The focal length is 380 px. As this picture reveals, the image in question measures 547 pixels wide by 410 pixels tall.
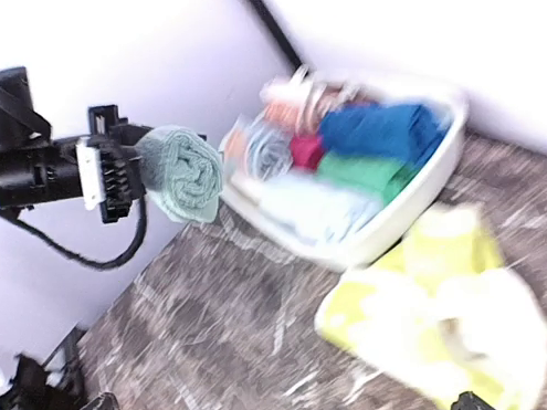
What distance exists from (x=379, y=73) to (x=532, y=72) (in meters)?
0.283

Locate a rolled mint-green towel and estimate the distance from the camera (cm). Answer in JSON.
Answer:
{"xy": [180, 172], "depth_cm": 27.2}

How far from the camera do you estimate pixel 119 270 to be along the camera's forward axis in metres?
0.726

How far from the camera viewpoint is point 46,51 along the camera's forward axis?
0.535 meters

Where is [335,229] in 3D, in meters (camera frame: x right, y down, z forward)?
(0.063, 0.024, 0.379)

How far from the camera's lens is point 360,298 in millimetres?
373

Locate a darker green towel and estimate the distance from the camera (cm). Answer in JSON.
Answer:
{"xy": [367, 172], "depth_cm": 40.3}

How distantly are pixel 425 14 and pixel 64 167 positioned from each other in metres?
0.441

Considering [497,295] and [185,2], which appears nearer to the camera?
[497,295]

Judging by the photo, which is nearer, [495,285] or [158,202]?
[158,202]

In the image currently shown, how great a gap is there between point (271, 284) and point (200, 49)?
461mm

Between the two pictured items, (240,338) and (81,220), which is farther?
(81,220)

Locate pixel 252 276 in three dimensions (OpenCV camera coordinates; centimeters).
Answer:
(-2.9, 10.0, 52.0)

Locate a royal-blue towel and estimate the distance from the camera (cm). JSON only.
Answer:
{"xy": [384, 129], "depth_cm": 38.1}

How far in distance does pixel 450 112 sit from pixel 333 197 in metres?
0.176

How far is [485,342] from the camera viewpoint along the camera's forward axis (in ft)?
0.931

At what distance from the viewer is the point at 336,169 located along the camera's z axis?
457 mm

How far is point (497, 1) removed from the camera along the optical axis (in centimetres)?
31.2

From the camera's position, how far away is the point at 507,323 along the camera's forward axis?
280mm

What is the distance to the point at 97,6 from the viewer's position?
553 mm
